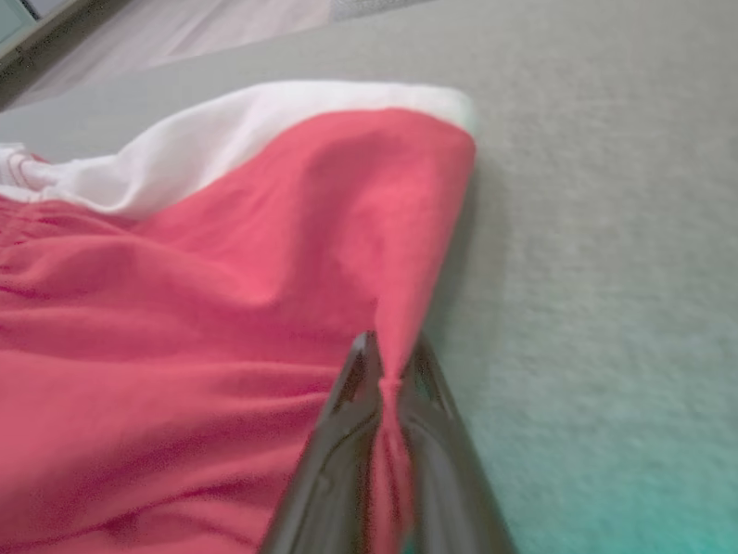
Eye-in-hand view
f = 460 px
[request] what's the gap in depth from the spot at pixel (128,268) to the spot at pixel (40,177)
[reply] It's 4.3 centimetres deeper.
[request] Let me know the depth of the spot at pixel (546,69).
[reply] The spot at pixel (546,69) sits about 16.2 centimetres away.
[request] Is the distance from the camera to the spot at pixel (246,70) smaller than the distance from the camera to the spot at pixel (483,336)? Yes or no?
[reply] no
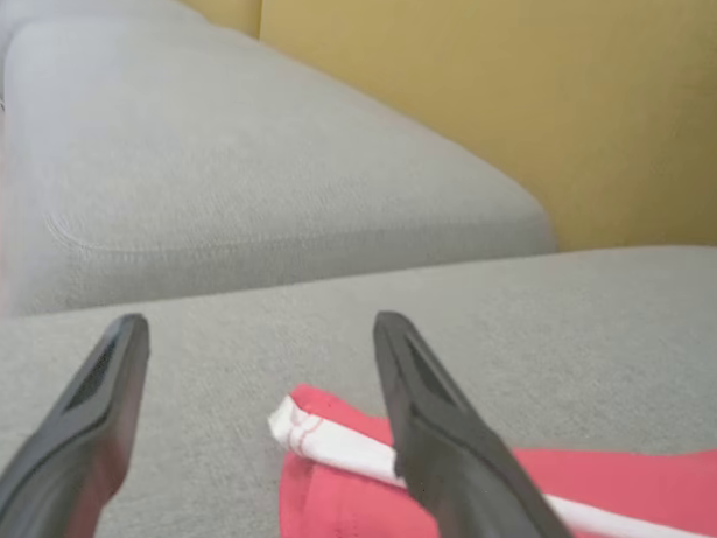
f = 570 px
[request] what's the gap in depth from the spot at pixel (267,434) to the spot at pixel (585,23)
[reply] It's 47.0 centimetres deeper.
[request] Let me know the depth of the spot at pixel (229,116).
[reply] The spot at pixel (229,116) sits about 66.0 centimetres away.
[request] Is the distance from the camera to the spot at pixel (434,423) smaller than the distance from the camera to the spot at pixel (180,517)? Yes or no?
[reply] yes
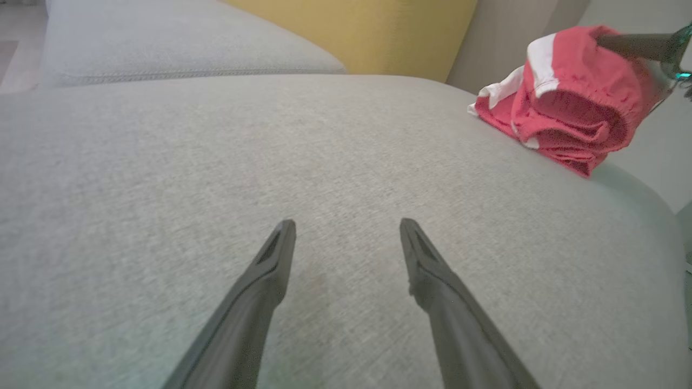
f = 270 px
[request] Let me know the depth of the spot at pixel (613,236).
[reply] The spot at pixel (613,236) sits about 20.4 centimetres away.
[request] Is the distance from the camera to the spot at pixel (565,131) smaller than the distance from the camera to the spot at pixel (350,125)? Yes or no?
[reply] no
